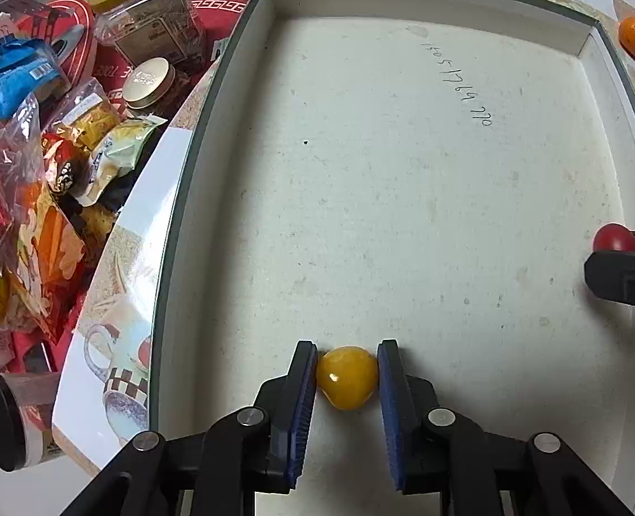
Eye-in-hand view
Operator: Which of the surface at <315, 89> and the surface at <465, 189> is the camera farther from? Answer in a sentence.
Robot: Between the surface at <315, 89> and the surface at <465, 189>, the more distant from the lens is the surface at <315, 89>.
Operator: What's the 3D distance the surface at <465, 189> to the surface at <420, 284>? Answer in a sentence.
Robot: distance from the surface at <465, 189> to the surface at <420, 284> is roughly 4.7 centimeters
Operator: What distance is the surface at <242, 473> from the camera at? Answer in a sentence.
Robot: The distance from the camera to the surface at <242, 473> is 6.0 centimeters.
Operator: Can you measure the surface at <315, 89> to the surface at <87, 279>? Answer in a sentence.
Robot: The 3D distance between the surface at <315, 89> and the surface at <87, 279> comes to 29.6 centimeters.
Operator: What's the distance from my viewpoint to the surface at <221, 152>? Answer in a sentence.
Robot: The distance between the camera and the surface at <221, 152> comes out to 14.4 centimeters.
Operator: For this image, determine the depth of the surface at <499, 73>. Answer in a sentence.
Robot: The depth of the surface at <499, 73> is 15.2 centimeters.
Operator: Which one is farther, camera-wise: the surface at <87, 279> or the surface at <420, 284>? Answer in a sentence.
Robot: Of the surface at <87, 279> and the surface at <420, 284>, the more distant from the viewpoint is the surface at <87, 279>.
